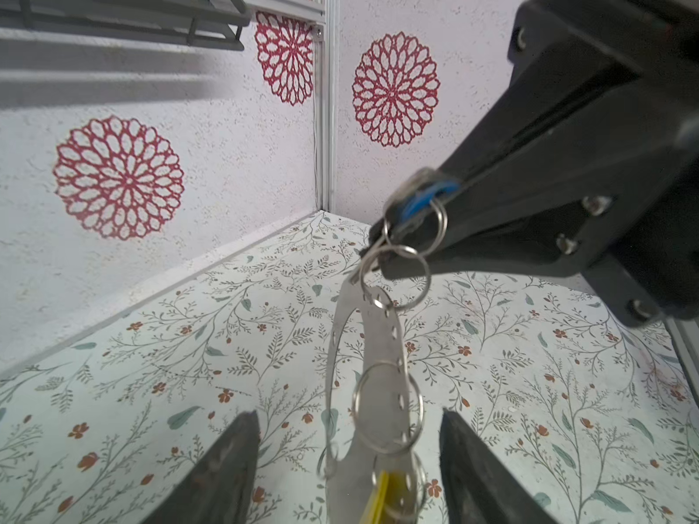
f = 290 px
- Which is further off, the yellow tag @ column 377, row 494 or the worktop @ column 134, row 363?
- The worktop
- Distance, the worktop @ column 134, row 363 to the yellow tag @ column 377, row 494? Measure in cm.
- ~40.2 cm
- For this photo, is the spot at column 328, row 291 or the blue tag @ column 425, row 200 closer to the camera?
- The blue tag @ column 425, row 200
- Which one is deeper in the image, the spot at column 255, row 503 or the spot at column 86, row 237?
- The spot at column 86, row 237
